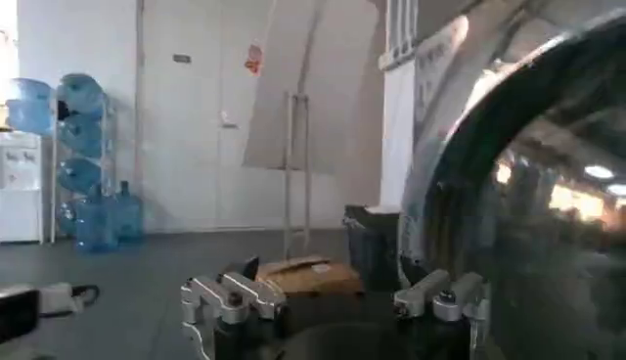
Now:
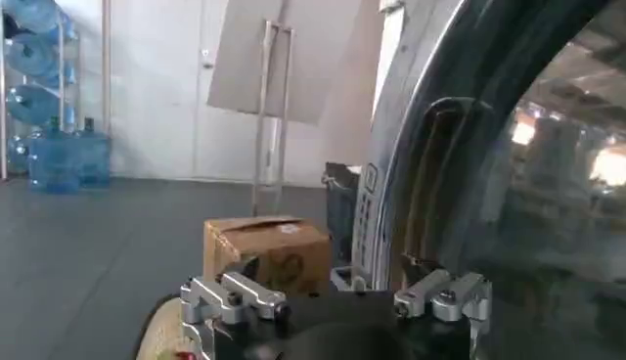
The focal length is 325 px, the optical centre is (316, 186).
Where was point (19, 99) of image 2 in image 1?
[69, 171]
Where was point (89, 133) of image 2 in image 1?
[125, 196]
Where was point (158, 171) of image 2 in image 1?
[186, 225]
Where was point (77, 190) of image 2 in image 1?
[117, 248]
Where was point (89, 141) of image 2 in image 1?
[125, 203]
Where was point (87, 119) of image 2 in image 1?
[123, 183]
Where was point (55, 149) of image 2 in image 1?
[97, 212]
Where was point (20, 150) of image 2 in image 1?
[68, 215]
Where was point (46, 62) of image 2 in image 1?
[90, 137]
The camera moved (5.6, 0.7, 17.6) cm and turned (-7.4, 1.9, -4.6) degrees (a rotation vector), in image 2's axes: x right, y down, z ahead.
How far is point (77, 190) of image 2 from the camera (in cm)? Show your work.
Same point in image 1: (117, 248)
Lens distortion: small
With the camera's turn undone = (117, 248) rotated by (7.4, -1.9, 4.6) degrees = (102, 190)
Disparity in x = 102 − 77 = 25 px
Pixels from centre = 102 − 316 = -214 px
Depth = (focal length × move right − pixels from centre × move ahead) / disparity = (325 × 5.6 − (-214) × 17.6) / 25 = (1820 − (-3766.4)) / 25 = 5586.4 / 25 = 223.5 cm
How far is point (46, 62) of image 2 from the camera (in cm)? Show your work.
Same point in image 1: (90, 137)
Lens distortion: small
With the camera's turn undone = (90, 137) rotated by (7.4, -1.9, 4.6) degrees = (73, 71)
Disparity in x = 73 − 46 = 27 px
Pixels from centre = 73 − 316 = -243 px
Depth = (focal length × move right − pixels from centre × move ahead) / disparity = (325 × 5.6 − (-243) × 17.6) / 27 = (1820 − (-4276.8)) / 27 = 6096.8 / 27 = 225.8 cm
